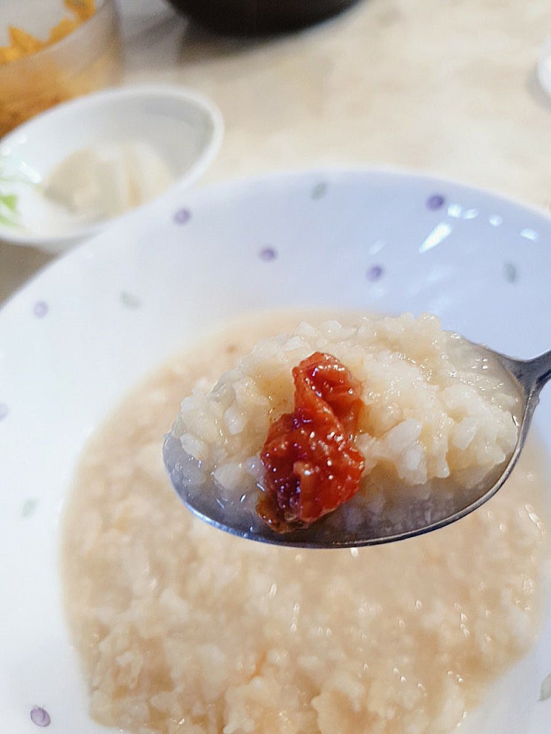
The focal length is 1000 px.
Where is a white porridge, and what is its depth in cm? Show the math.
Pixel: (395, 415)
Endpoints: (173, 432), (517, 397)
Size in pixels = √((517 - 173)² + (432 - 397)²) = 346 px
Actual size ≈ 5.9 cm
Distance from the camera = focal length · actual size / size in pixels = 1000 · 5.9 / 346 = 17.1 cm
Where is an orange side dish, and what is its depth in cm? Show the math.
Pixel: (313, 446)
Endpoints: (289, 529), (335, 358)
Size in pixels = √((335 - 289)² + (529 - 358)²) = 177 px
Actual size ≈ 2.9 cm
Distance from the camera = focal length · actual size / size in pixels = 1000 · 2.9 / 177 = 16.4 cm
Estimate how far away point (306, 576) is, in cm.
20.2
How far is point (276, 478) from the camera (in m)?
0.16
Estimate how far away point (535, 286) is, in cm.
21.4
